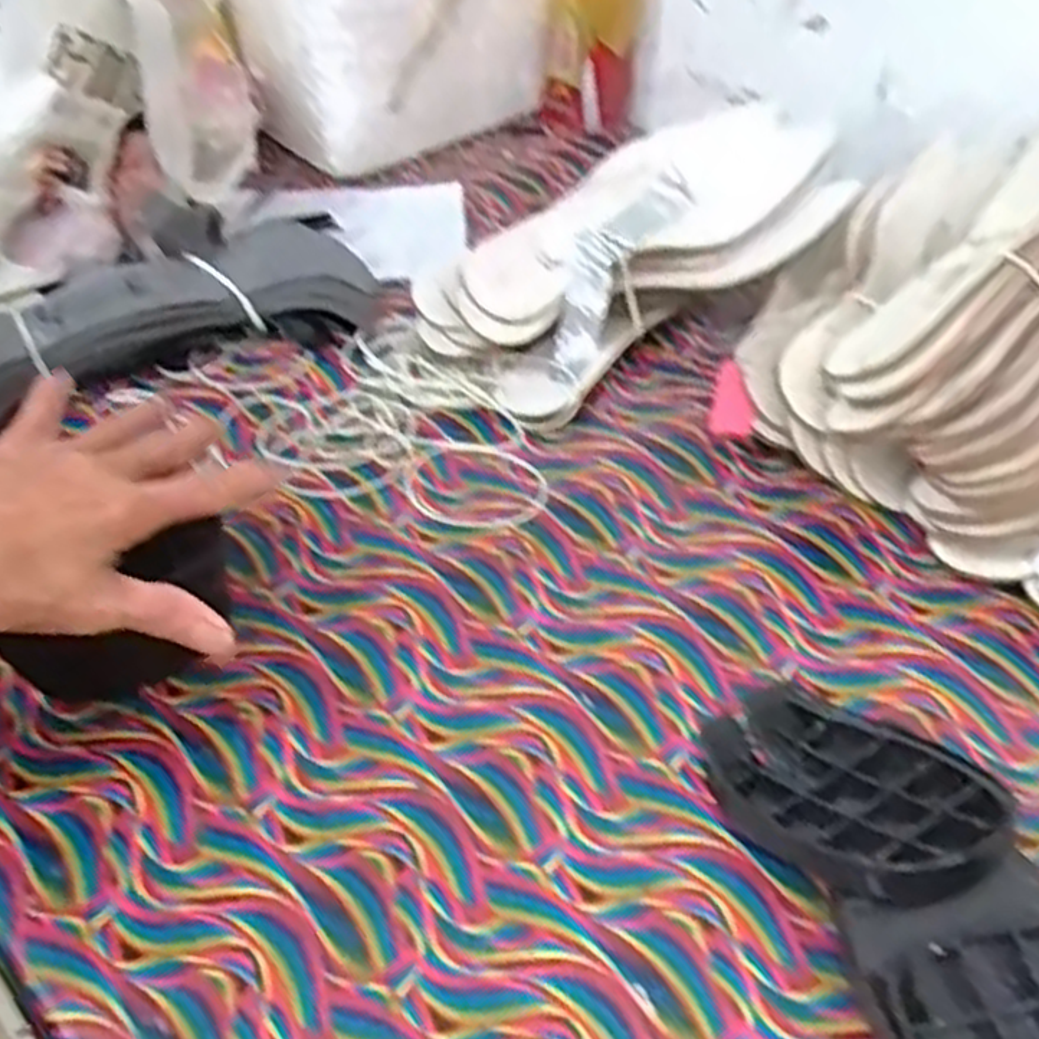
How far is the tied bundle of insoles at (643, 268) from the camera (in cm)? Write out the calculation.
Edges: (465, 369), (830, 127)
True size ~ 28.8 cm
Size in pixels = sqrt((830 - 465)**2 + (369 - 127)**2) = 438 px
Focal length ~ 1040 px
Depth = focal length * true size / size in pixels = 1040 * 28.8 / 438 = 68.4 cm
